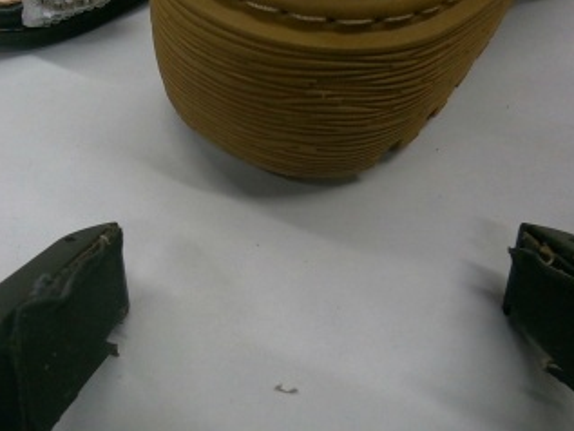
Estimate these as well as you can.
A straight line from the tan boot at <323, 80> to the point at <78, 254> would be 2.3 in long.
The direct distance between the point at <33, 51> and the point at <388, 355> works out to 6.3 in.
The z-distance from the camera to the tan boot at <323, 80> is 3.2 in.
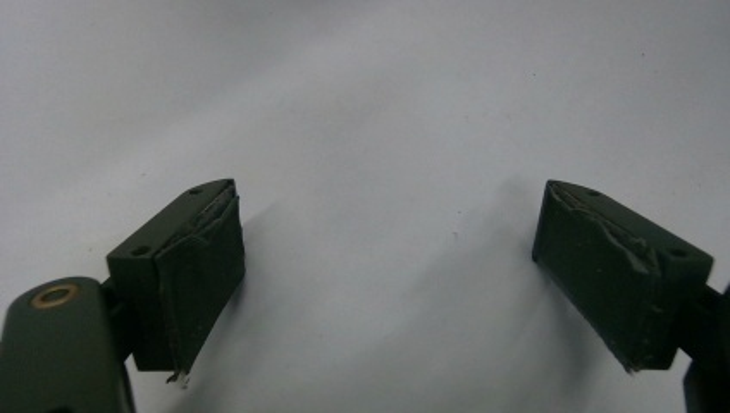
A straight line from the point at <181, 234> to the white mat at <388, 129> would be 2.9 in long.
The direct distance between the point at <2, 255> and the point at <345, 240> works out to 3.6 in.
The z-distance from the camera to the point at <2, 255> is 3.9 in.
